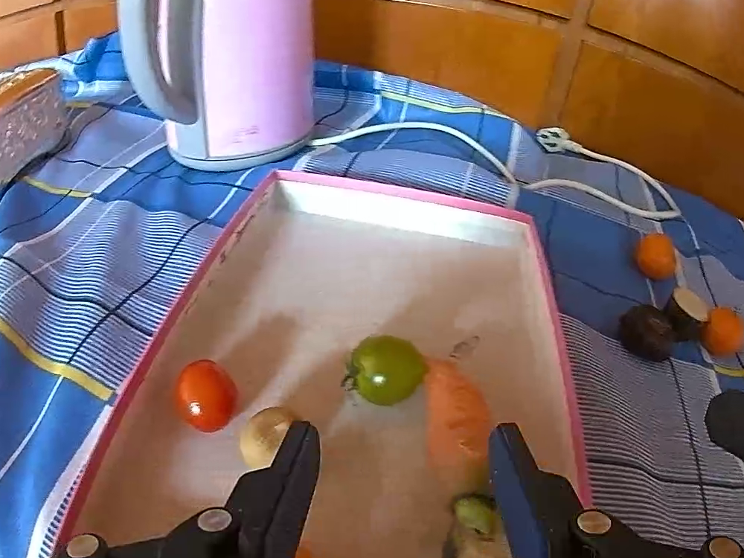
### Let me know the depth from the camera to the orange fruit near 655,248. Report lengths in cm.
33.0 centimeters

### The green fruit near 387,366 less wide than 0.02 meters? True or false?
false

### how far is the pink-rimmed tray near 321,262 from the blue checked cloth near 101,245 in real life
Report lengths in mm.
157 millimeters

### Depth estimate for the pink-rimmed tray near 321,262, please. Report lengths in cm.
27.8 centimeters

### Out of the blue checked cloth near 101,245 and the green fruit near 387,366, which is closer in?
the green fruit

